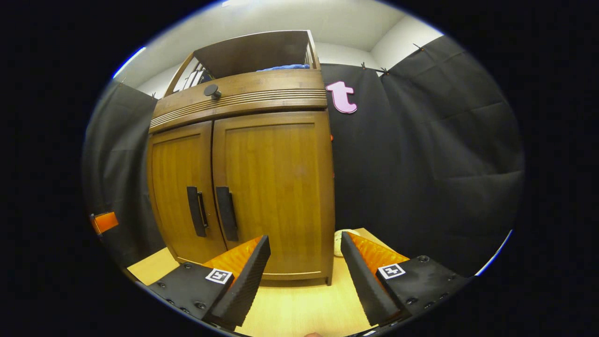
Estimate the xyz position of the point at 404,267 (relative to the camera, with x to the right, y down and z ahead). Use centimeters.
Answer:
(6.3, 6.6, 5.6)

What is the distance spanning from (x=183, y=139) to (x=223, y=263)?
0.401m

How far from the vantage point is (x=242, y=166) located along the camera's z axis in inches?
12.90

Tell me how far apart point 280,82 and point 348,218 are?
38.03 inches

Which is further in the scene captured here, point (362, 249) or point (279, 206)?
point (279, 206)

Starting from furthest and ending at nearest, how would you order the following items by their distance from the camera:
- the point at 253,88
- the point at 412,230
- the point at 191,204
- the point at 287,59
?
the point at 412,230, the point at 287,59, the point at 253,88, the point at 191,204

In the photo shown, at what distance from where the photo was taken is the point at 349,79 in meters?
0.938

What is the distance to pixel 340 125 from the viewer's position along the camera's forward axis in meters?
0.934

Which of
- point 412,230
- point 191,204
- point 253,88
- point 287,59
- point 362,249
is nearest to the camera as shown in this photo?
point 362,249

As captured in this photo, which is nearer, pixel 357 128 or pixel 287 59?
pixel 287 59

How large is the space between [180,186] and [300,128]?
0.370 m

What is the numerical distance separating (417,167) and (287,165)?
0.880m

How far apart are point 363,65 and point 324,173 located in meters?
1.380

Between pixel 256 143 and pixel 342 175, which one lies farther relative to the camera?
pixel 342 175

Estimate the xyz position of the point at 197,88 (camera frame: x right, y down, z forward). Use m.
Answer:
(-0.324, -0.296, 0.312)

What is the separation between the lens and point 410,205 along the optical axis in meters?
0.779

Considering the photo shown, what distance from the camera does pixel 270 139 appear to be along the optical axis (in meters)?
0.329

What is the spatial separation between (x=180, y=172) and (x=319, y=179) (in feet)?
1.235

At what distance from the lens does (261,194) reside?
33.1 centimetres

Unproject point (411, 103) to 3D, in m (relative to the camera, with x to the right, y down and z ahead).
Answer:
(0.768, -0.539, 0.724)

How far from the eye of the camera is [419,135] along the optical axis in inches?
28.09

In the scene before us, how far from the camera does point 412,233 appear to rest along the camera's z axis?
2.326ft

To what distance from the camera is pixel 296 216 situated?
33.6 centimetres
